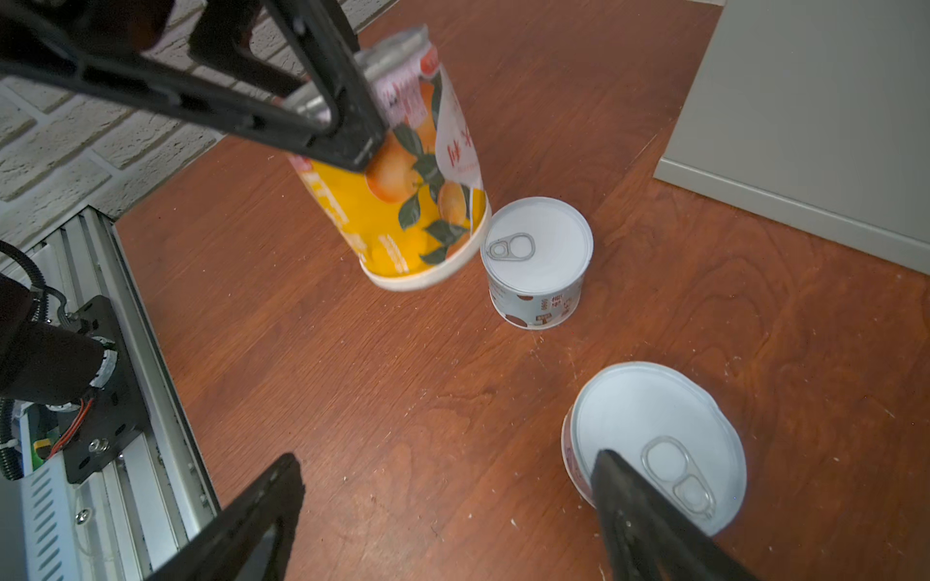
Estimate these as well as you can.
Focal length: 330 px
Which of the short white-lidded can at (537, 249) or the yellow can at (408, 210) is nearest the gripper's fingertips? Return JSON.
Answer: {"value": "yellow can"}
